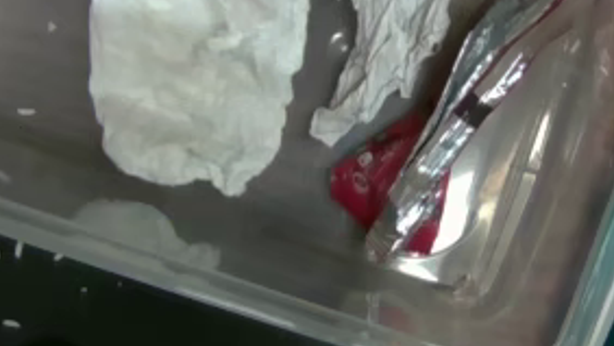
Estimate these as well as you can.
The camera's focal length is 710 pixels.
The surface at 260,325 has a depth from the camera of 29 centimeters.
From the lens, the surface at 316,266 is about 29 centimeters away.
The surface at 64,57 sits 29 centimeters from the camera.
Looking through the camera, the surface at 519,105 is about 29 centimeters away.
